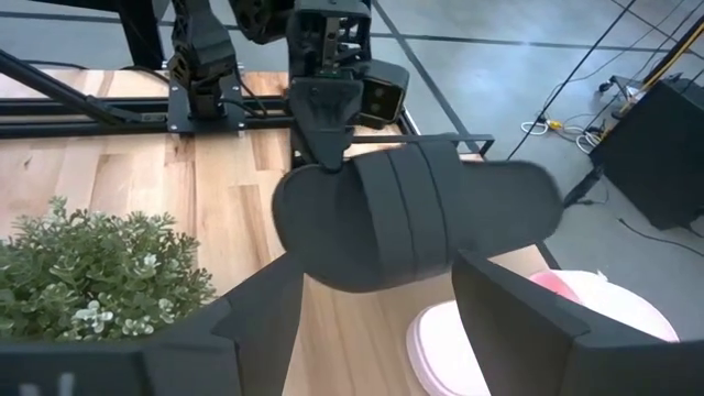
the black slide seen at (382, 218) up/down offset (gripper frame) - 4 centimetres down
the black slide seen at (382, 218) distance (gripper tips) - 14 centimetres
